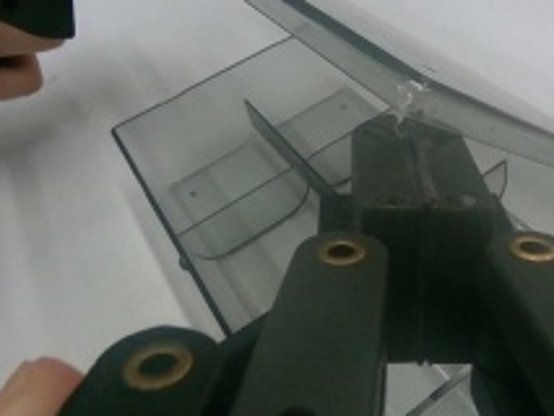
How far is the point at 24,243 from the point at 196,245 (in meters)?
0.09

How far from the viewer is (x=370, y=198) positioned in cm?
8.0

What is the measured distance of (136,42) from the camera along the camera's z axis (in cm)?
40.2

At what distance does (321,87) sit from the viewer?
29.7 cm

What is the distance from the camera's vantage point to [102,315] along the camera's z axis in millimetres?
251

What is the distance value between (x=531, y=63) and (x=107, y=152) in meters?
0.23

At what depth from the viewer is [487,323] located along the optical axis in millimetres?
75

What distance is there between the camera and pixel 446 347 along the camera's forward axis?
8.1 centimetres

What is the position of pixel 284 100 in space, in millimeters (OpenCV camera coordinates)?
(5, -56, 292)

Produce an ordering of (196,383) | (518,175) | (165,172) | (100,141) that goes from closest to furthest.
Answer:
(196,383) → (518,175) → (165,172) → (100,141)

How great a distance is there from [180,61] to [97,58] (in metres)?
0.07

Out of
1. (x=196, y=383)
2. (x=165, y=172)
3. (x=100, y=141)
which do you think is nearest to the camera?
(x=196, y=383)

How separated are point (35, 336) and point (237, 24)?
231 mm

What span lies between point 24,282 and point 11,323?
0.072ft

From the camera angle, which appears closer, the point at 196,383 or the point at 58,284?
the point at 196,383

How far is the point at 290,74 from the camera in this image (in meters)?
0.28

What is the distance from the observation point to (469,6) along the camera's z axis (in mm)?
329

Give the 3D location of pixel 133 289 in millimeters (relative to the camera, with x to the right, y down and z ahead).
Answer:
(-59, 34, 255)

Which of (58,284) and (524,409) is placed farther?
(58,284)

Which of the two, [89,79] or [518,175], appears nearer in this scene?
[518,175]

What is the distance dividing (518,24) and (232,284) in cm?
21.7

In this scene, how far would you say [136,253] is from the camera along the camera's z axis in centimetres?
26.8

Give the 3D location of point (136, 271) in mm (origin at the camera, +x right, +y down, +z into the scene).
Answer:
(-60, 27, 261)
